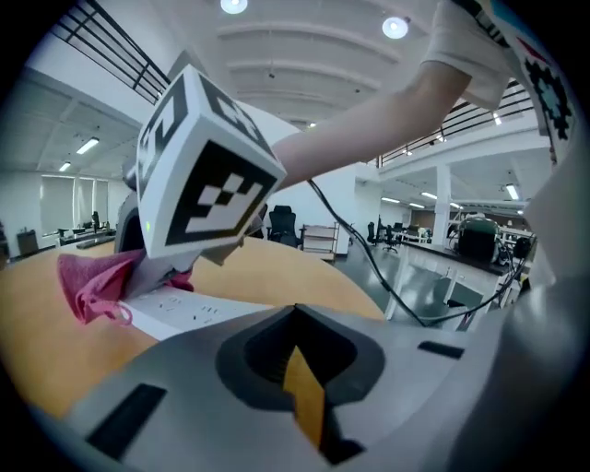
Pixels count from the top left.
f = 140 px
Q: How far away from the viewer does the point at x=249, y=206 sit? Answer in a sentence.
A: Measured from the camera, the point at x=249, y=206 is 0.3 ft away.
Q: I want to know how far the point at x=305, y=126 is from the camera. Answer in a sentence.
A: The camera's distance to the point at x=305, y=126 comes out to 16.4 ft.
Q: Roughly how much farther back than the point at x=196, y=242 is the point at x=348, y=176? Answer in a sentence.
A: Measured from the camera, the point at x=348, y=176 sits behind the point at x=196, y=242 by 8.8 ft.
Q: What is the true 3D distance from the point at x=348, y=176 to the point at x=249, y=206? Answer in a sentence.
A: The actual distance between the point at x=348, y=176 and the point at x=249, y=206 is close to 10.4 ft.
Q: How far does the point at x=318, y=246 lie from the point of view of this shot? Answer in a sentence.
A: The z-distance from the camera to the point at x=318, y=246 is 8.7 ft.
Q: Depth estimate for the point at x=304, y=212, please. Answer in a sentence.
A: Along the camera's viewing axis, the point at x=304, y=212 is 8.9 ft out.
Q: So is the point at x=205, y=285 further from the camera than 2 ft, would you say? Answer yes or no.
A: No
